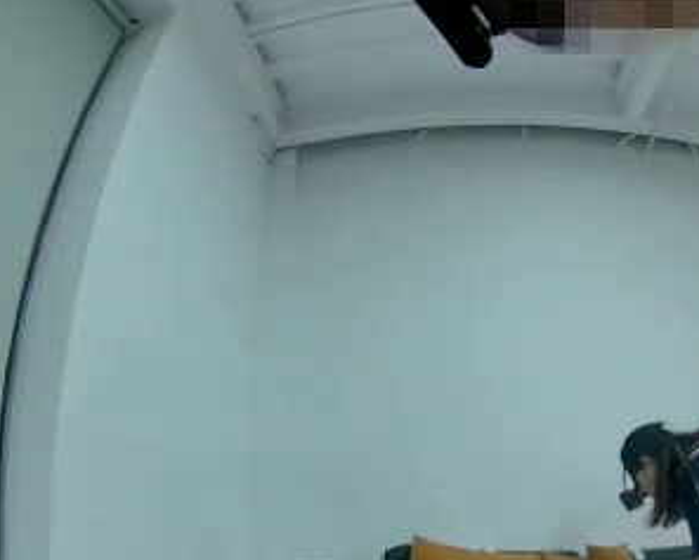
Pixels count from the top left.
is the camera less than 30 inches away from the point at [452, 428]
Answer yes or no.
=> No.
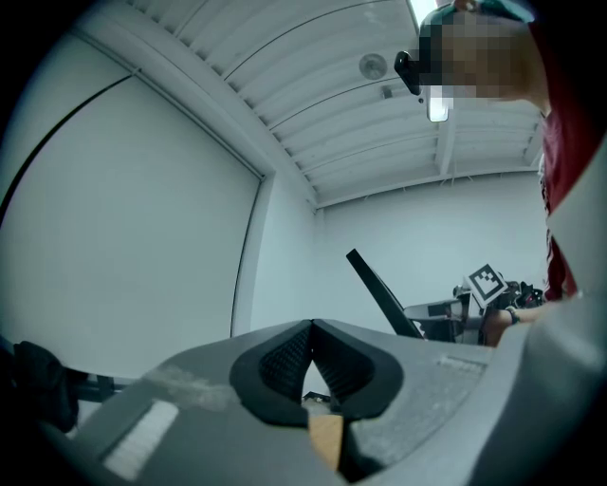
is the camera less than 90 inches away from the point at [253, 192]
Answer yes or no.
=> Yes.
